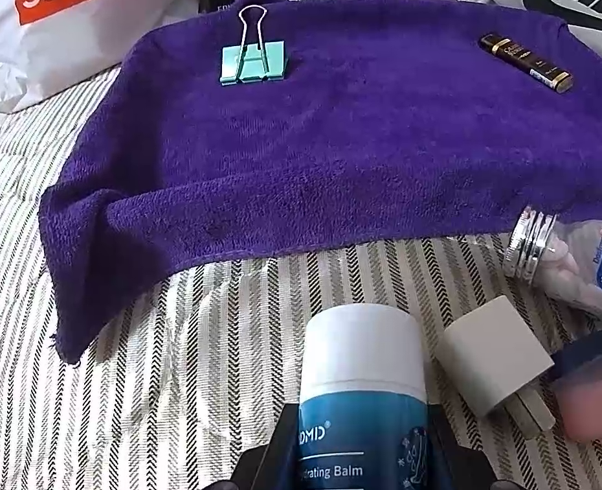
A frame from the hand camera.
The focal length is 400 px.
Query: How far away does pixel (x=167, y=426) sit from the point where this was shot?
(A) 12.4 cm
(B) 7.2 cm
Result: A
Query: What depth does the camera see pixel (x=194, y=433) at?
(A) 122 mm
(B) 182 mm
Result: A
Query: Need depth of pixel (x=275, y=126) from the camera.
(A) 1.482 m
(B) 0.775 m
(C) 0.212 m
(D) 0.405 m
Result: C
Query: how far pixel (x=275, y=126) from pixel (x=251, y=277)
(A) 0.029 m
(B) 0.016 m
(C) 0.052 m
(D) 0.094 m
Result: D
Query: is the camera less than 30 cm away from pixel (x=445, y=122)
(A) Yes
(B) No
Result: A
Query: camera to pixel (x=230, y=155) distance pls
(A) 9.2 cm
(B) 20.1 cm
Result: B
